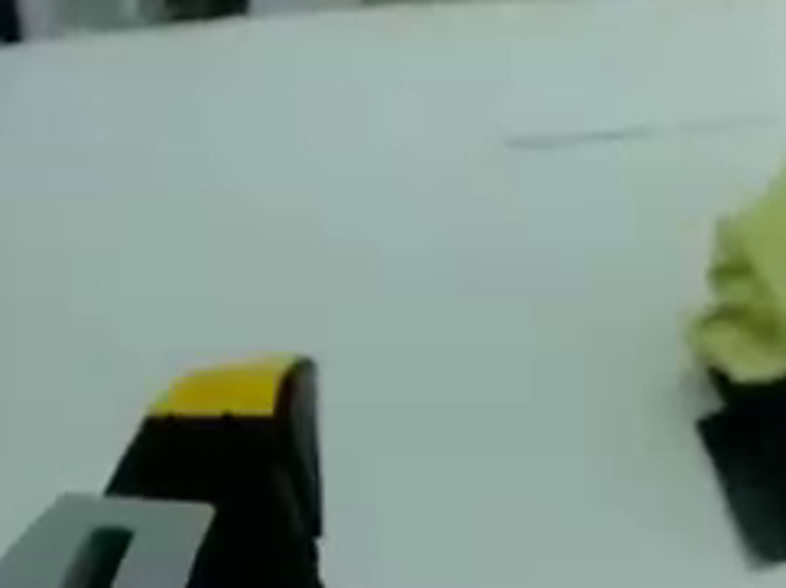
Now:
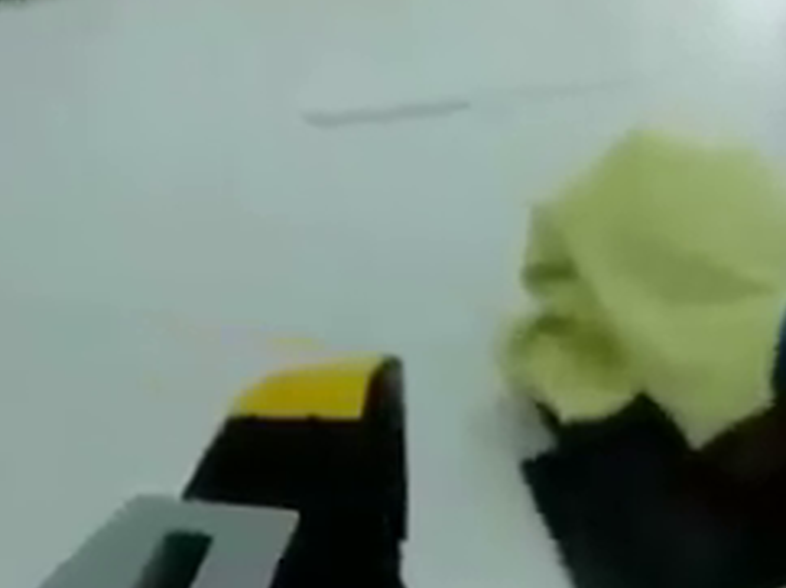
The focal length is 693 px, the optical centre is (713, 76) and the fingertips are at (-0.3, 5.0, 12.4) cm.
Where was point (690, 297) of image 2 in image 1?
out of view
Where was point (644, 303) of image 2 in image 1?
out of view
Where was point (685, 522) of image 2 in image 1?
out of view
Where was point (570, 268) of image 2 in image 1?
[746, 267]
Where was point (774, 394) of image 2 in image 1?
out of view
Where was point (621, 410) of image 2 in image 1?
out of view
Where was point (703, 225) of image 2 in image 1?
out of view
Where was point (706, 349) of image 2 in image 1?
out of view
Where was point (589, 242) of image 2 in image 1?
[762, 246]
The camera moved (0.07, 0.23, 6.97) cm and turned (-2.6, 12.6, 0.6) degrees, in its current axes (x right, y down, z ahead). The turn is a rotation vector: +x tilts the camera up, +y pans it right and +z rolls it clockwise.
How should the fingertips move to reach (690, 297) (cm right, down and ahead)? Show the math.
In image 1: out of view, so can't triangulate
Estimated depth ≈ 24.6 cm
Right of the camera ≈ -0.9 cm
Down from the camera ≈ 8.1 cm
Offset = (right, down, depth) − fingertips = (-0.9, 8.1, 24.6) − (-0.3, 5.0, 12.4) = (-0.6, 3.1, 12.2) cm
Between the fingers? no
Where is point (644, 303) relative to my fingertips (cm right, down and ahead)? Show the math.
In image 1: out of view, so can't triangulate
Estimated depth ≈ 24.6 cm
Right of the camera ≈ -2.6 cm
Down from the camera ≈ 8.4 cm
Offset = (right, down, depth) − fingertips = (-2.6, 8.4, 24.6) − (-0.3, 5.0, 12.4) = (-2.3, 3.4, 12.2) cm
Between the fingers? no
